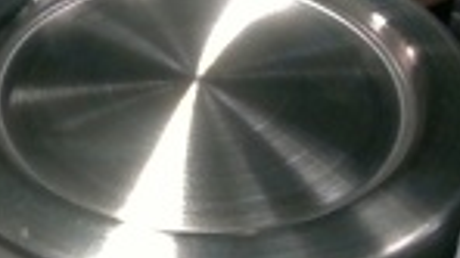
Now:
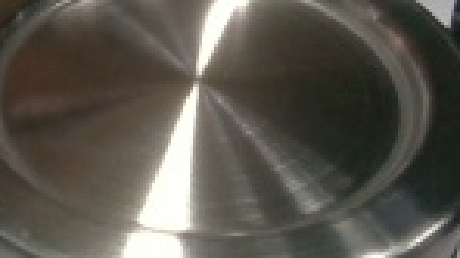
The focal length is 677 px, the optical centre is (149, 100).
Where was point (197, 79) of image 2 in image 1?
moved
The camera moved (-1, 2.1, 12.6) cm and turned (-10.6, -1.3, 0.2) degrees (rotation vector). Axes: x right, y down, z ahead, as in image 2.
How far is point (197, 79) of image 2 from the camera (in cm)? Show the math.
Match in image 1: it moved, so can't triangulate
Estimated depth ~ 9.1 cm
